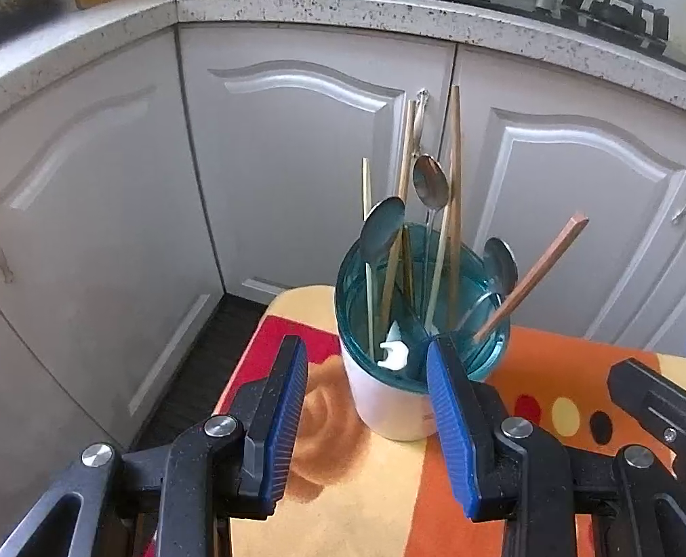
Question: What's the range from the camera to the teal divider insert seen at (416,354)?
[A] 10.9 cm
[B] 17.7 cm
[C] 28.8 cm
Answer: C

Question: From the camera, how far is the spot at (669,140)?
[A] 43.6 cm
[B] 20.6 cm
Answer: A

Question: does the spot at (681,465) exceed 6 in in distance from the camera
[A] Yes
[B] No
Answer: B

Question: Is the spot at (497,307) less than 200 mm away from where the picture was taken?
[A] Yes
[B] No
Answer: B

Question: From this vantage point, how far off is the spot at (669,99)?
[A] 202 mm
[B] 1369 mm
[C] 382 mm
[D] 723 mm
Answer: C

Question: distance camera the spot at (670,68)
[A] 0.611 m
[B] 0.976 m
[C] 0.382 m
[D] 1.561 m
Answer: C

